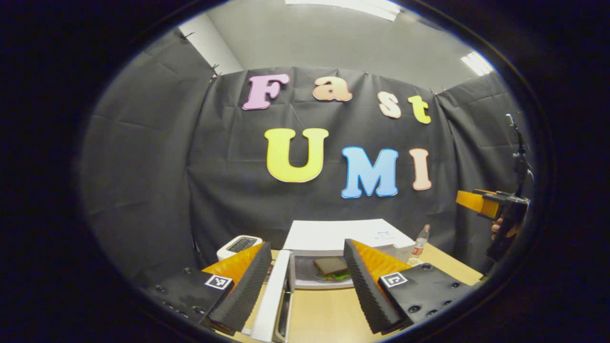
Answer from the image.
In camera coordinates, the point at (328,154) has a depth of 32.2 inches.
The depth of the sandwich at (332,267) exceeds that of the point at (365,271) by 16.9 inches.
In the depth comparison of the microwave at (343,234) and the point at (327,172), the closer one is the microwave at (343,234).
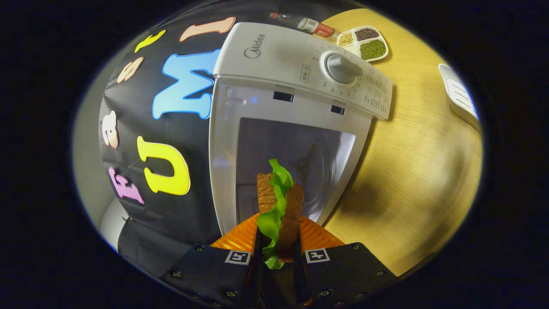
In camera coordinates, the sandwich at (279,206) has a depth of 4.1 inches.
The depth of the point at (164,159) exceeds that of the point at (230,146) by 12.5 inches.
In the depth comparison of the point at (250,92) and the point at (189,71), the closer one is the point at (250,92).
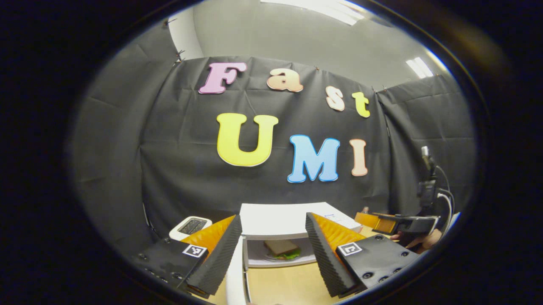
In camera coordinates, the white microwave oven at (288,220) has a depth of 16.5 inches.
The depth of the point at (176,138) exceeds that of the pale plate at (271,258) by 8.0 inches.
In the depth comparison of the point at (357,69) and the white toaster at (190,226), the closer one is the white toaster at (190,226).
